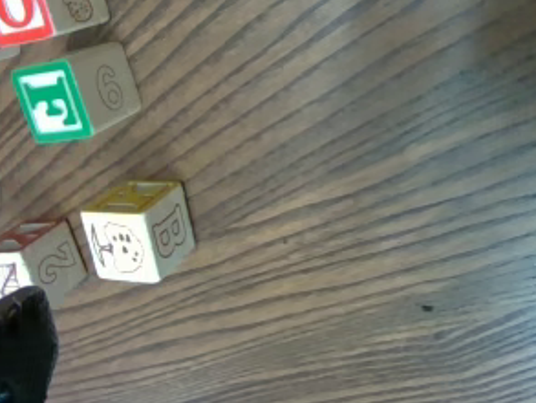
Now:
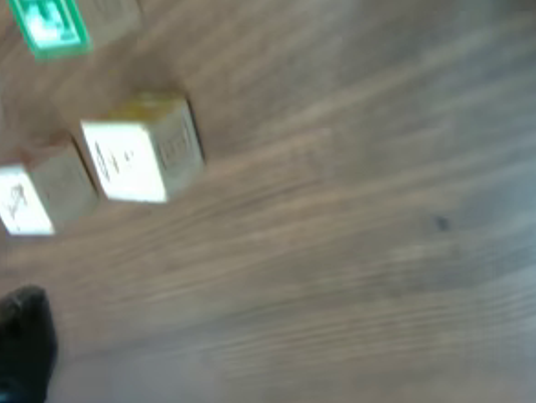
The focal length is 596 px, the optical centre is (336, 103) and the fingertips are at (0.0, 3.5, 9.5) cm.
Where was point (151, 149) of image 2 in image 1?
[145, 230]
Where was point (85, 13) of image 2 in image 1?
[88, 101]
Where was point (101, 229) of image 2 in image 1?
[89, 307]
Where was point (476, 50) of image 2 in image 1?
[457, 144]
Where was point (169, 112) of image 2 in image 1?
[163, 195]
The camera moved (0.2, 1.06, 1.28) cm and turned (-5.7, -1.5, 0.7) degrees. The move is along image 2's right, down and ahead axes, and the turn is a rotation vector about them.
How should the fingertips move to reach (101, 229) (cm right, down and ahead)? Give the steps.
In image 1: (89, 307)
Lens distortion: small, but the shift is too small to rely on once the turn is undone
Depth ≈ 29.1 cm
Right of the camera = (x - centre x) · depth / focal length = (101 - 336) · 29.1 / 596 = -11.5 cm
Down from the camera = (y - centre y) · depth / focal length = (229 - 103) · 29.1 / 596 = 6.2 cm
Offset = (right, down, depth) - fingertips = (-11.5, 6.2, 29.1) - (0.0, 3.5, 9.5) = (-11.5, 2.7, 19.6) cm
Between the fingers? no
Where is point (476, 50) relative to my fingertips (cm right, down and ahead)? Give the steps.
In image 1: (457, 144)
Lens distortion: small
Corrected for the turn = (457, 144) rotated by (5.7, 1.5, -0.7) degrees = (473, 83)
Disparity in y = 83 - 50 = 33 px
Pixels from centre = 83 - 103 = -20 px
Depth = (focal length · move down - pixels from centre · move ahead) / disparity = (596 · 1.06 - (-20) · 1.28) / 33 = (631.76 - (-25.6)) / 33 = 657.36 / 33 = 19.9 cm
Right of the camera = (x - centre x) · depth / focal length = (476 - 336) · 19.9 / 596 = 4.7 cm
Down from the camera = (y - centre y) · depth / focal length = (50 - 103) · 19.9 / 596 = -1.8 cm
Offset = (right, down, depth) - fingertips = (4.7, -1.8, 19.9) - (0.0, 3.5, 9.5) = (4.7, -5.3, 10.4) cm
Between the fingers? no
